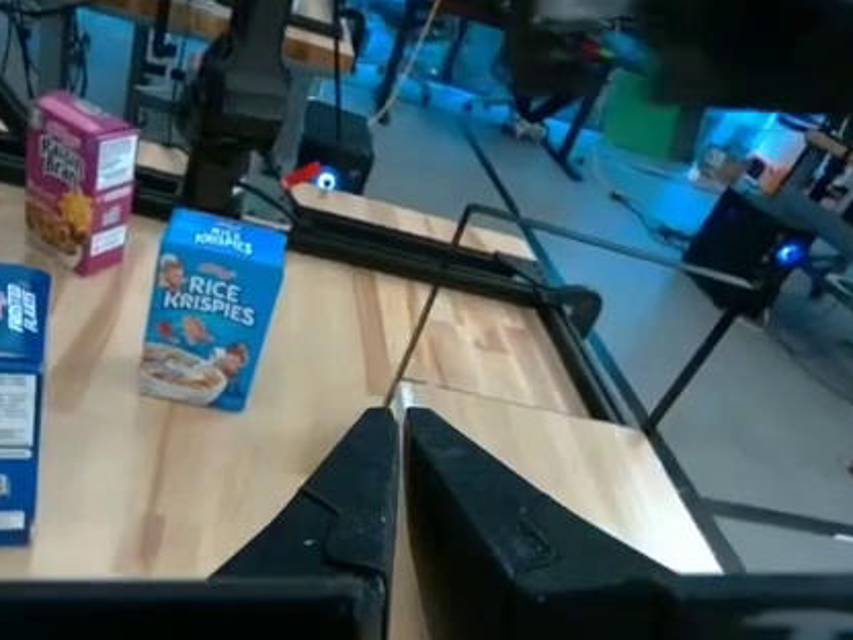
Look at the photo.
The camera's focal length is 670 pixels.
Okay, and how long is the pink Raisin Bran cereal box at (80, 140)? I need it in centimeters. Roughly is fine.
13

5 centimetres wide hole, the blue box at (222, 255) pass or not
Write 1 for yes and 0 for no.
0

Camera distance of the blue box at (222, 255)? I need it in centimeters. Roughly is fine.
39

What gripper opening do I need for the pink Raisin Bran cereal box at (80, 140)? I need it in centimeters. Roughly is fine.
8

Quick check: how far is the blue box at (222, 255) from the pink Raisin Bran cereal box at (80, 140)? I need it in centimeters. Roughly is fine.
18

